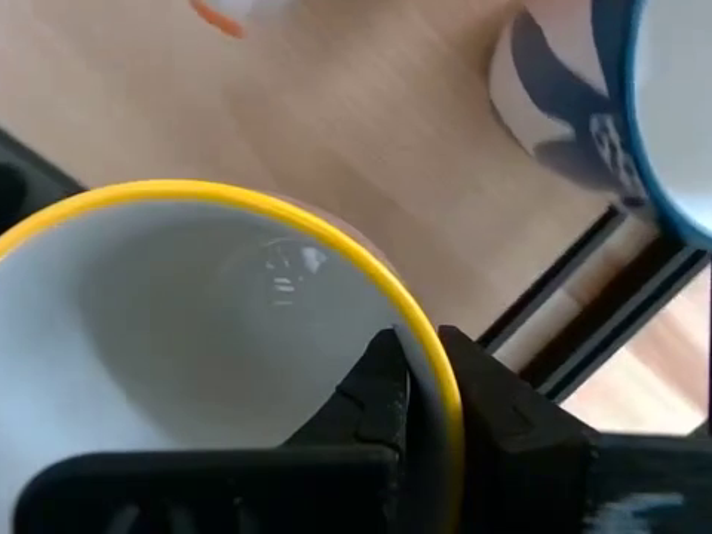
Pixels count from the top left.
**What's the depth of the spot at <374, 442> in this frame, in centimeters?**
6.0 centimeters

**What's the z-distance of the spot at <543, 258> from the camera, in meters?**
0.223 meters

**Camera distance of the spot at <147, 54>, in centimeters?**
17.7 centimeters

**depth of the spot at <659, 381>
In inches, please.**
11.7 inches

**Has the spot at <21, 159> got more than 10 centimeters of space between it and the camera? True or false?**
True

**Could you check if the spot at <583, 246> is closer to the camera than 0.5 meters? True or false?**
True

